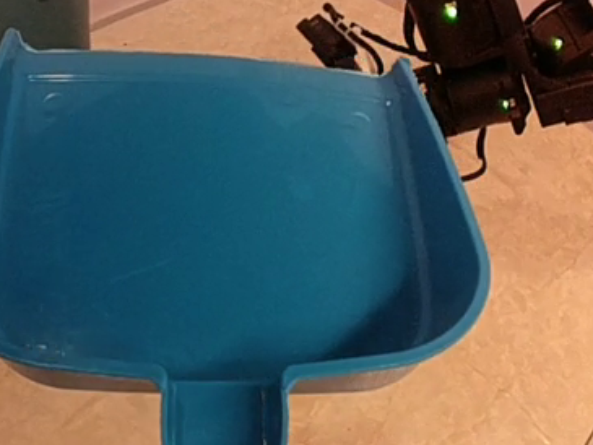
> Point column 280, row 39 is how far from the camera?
I'd estimate 27.9 inches.
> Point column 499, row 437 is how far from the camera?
I'd estimate 16.0 inches.
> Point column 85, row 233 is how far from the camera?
I'd estimate 5.0 inches.
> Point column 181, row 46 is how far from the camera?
I'd estimate 26.3 inches.
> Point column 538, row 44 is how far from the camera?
I'd estimate 14.0 inches.
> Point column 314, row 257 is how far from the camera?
I'd estimate 5.3 inches.
